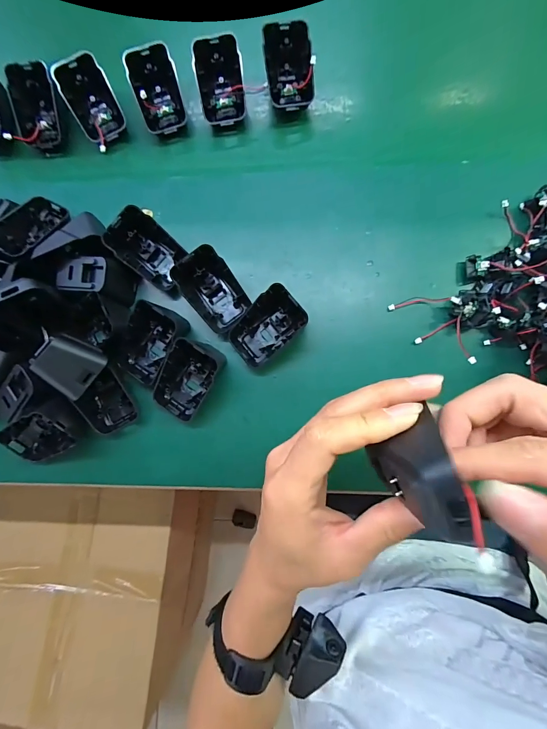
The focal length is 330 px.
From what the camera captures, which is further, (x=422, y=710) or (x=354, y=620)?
(x=354, y=620)

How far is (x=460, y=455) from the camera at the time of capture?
14.1 centimetres

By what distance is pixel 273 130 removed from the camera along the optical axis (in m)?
0.34

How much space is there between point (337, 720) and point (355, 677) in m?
0.04

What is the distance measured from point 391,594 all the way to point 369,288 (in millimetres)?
295

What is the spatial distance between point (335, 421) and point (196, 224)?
25.7 centimetres

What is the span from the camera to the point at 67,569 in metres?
0.61

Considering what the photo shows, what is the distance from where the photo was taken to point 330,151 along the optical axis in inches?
12.96

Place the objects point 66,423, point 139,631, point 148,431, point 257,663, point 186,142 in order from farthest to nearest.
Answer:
1. point 139,631
2. point 186,142
3. point 148,431
4. point 66,423
5. point 257,663

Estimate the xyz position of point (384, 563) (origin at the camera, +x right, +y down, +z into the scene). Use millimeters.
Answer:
(118, 212, 349)

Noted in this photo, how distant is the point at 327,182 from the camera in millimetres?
324

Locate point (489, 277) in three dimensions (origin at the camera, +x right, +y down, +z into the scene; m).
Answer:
(0.185, -0.075, 0.281)

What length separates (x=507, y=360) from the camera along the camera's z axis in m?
0.28

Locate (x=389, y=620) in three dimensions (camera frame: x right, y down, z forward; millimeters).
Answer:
(108, 237, 303)

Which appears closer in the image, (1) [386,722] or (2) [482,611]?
(1) [386,722]

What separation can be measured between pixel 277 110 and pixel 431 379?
1.031ft

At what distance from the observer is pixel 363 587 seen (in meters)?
0.34

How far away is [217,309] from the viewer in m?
0.31

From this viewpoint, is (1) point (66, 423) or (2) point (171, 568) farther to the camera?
(2) point (171, 568)

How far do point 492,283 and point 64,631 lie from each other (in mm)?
860

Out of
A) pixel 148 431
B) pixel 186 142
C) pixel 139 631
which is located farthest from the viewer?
pixel 139 631

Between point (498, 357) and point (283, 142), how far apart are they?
0.971 ft

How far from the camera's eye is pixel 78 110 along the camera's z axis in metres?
0.32
